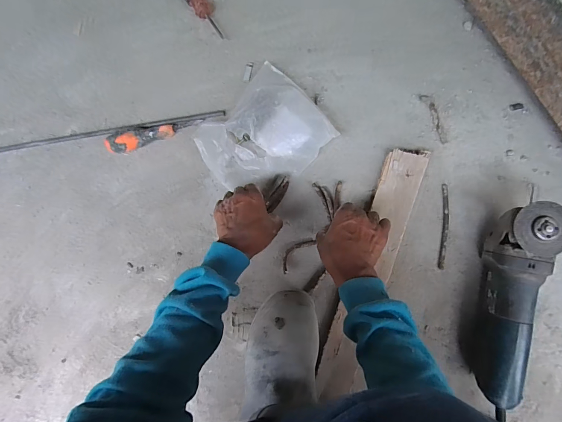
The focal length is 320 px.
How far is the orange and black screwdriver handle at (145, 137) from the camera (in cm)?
54.9
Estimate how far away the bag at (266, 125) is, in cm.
52.8
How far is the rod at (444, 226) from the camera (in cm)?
50.2
